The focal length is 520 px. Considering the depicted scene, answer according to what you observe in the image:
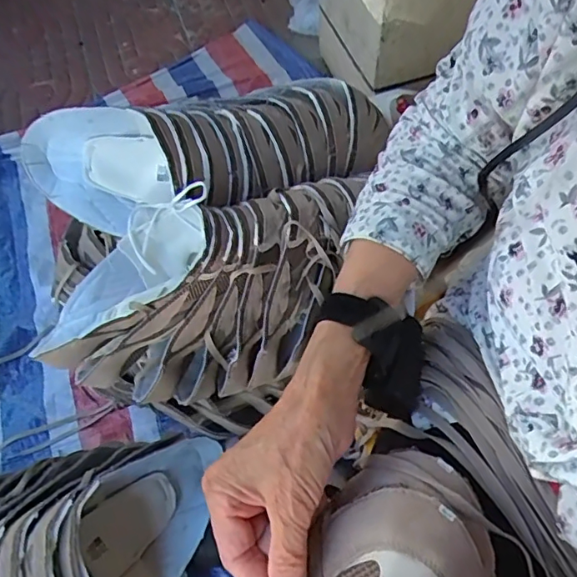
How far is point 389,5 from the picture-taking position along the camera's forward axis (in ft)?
2.819

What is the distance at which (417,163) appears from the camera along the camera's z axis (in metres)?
0.373

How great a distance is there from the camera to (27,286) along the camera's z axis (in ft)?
3.279

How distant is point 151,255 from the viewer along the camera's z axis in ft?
2.292

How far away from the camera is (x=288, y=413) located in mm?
309

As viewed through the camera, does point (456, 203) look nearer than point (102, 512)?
Yes

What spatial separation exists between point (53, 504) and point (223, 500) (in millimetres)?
406

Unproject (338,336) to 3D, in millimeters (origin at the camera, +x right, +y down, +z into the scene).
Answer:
(32, 31, 333)

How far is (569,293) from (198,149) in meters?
0.541

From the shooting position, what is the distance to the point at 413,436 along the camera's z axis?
37.0 cm

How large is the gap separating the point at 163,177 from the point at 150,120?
3.95 inches

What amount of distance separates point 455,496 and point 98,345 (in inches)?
15.86

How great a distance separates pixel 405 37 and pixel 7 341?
867 millimetres

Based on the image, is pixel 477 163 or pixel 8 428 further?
pixel 8 428

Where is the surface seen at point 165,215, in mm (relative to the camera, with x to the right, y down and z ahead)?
(-161, -95, 681)

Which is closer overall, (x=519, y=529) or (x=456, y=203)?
(x=519, y=529)

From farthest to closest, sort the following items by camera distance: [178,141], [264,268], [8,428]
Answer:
[8,428] > [178,141] > [264,268]

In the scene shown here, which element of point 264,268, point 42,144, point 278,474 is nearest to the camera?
point 278,474

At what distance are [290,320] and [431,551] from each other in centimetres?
38.3

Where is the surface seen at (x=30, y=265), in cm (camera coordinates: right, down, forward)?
(-50.4, -4.5, 101.9)

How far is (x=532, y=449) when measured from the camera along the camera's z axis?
0.293 m

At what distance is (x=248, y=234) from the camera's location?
0.600 meters

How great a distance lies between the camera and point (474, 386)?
358 mm
